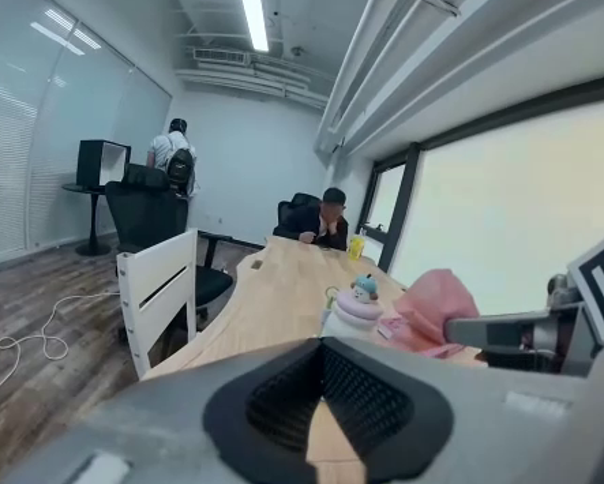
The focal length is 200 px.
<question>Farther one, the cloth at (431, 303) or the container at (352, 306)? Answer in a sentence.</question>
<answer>Looking at the cloth at (431, 303) and the container at (352, 306), the one further back is the container.</answer>
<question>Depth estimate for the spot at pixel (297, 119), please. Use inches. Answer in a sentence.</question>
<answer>In this image, the depth of the spot at pixel (297, 119) is roughly 131.9 in.</answer>
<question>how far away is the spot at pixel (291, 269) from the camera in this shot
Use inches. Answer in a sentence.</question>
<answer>The depth of the spot at pixel (291, 269) is 33.5 in.</answer>
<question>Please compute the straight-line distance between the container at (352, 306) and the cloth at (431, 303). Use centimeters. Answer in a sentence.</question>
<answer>The container at (352, 306) and the cloth at (431, 303) sit about 9.5 cm from each other.</answer>
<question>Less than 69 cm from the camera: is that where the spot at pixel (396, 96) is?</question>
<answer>no</answer>
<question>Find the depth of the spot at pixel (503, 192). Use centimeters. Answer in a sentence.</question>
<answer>From the viewpoint of this photo, the spot at pixel (503, 192) is 74.2 cm away.</answer>
